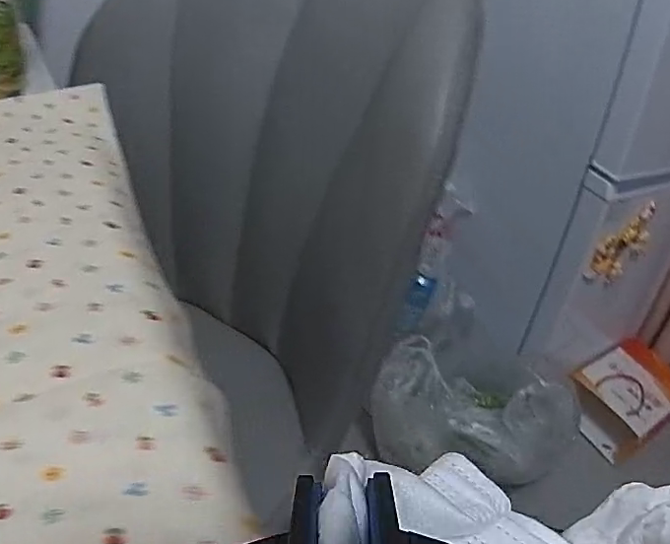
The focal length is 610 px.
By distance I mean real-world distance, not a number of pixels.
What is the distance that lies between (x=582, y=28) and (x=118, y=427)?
0.895 meters

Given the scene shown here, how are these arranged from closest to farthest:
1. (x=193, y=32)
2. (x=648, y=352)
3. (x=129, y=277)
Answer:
(x=129, y=277)
(x=193, y=32)
(x=648, y=352)

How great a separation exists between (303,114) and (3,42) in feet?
1.001

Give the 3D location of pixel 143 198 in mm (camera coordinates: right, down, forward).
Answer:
(-228, -91, 699)

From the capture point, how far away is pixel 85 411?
230 millimetres

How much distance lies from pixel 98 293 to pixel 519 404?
816 millimetres

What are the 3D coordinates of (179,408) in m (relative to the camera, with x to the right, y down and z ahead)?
(-0.065, 0.056, 0.242)

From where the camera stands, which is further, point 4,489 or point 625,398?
point 625,398

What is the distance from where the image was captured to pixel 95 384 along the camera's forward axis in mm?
242

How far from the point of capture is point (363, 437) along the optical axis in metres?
1.141

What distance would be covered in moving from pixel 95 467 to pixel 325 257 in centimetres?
38.6

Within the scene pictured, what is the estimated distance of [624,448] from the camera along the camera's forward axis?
3.735ft

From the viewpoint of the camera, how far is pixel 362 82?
0.535 meters

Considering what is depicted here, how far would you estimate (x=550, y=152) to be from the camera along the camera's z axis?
0.969 meters

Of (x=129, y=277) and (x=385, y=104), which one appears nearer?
(x=129, y=277)

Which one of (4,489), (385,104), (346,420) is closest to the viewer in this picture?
(4,489)

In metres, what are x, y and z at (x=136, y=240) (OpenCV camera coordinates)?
(-0.118, -0.020, 0.348)

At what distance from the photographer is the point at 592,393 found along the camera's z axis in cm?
117.9

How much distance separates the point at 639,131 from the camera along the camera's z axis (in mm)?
833

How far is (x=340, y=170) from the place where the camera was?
55.7 centimetres

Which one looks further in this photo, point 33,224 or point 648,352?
point 648,352

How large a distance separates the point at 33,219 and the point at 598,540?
343mm

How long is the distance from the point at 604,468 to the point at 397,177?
3.183 feet
